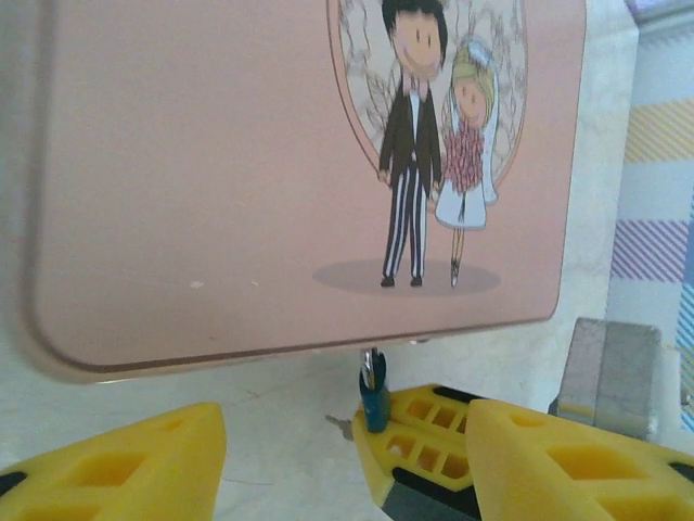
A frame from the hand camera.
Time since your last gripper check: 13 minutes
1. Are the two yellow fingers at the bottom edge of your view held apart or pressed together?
Held apart
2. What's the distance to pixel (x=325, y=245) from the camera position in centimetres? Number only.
11.4
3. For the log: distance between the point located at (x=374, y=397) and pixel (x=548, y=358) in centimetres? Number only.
35.1
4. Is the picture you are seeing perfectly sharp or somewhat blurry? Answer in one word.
Blurry
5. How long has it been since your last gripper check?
13 minutes
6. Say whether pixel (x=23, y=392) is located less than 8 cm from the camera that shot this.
no
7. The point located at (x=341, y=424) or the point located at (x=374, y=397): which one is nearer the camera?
point located at (x=374, y=397)
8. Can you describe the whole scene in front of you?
A pink, rounded-corner case printed with a cartoon bride and groom lies on a pale surface. A small blue item with a metal loop is at its lower edge, near yellow and black gripper parts. A grey block and a multicoloured patterned fabric or covering are on the right.
